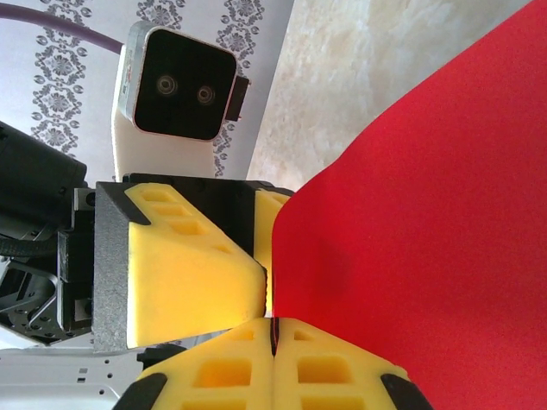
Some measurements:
Relative to the camera, the spot at pixel (223, 91) sits at a depth of 6.2 inches.
Relative to the camera, the spot at pixel (112, 308) sits at a depth of 4.0 inches.
Relative to the camera, the spot at pixel (32, 331) sits at a depth of 9.2 inches.
Relative to the camera, the spot at pixel (153, 89) sits at a depth of 5.5 inches.
